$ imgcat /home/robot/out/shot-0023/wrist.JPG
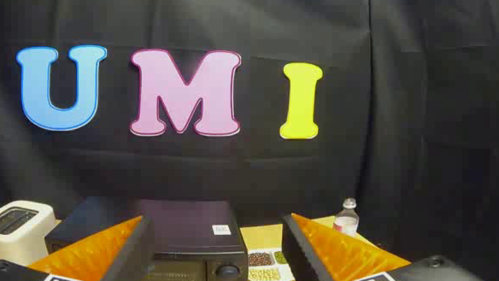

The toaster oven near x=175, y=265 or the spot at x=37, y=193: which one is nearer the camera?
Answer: It's the toaster oven near x=175, y=265.
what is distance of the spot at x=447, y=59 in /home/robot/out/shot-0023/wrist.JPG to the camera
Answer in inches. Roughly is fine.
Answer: About 34 inches from the camera.
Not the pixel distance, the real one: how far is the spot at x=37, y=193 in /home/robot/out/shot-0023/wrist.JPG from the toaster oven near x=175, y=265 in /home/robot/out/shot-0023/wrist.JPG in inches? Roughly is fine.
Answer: Around 27 inches.
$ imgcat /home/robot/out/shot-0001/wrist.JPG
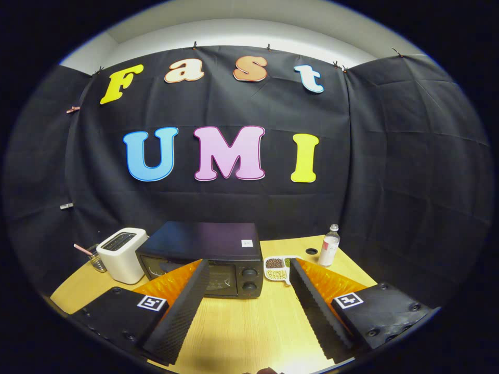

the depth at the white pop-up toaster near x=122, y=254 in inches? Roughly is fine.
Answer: I'd say 15 inches.
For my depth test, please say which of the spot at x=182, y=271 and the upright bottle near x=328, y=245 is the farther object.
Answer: That's the upright bottle near x=328, y=245.
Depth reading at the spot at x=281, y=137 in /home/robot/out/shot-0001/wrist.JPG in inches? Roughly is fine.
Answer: Approximately 36 inches.
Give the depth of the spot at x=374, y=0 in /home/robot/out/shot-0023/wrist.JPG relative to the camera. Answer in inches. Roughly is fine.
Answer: About 43 inches from the camera.
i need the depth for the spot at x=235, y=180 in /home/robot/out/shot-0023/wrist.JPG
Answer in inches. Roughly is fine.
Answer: Roughly 38 inches.
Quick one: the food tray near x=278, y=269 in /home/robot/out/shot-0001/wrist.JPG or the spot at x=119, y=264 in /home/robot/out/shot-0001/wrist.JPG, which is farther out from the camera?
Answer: The food tray near x=278, y=269 in /home/robot/out/shot-0001/wrist.JPG is deeper.
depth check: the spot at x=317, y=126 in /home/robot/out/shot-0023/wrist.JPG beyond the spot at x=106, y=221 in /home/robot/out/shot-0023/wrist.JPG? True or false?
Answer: true
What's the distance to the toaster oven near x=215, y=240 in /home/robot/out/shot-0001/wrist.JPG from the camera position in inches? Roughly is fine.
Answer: Approximately 17 inches.
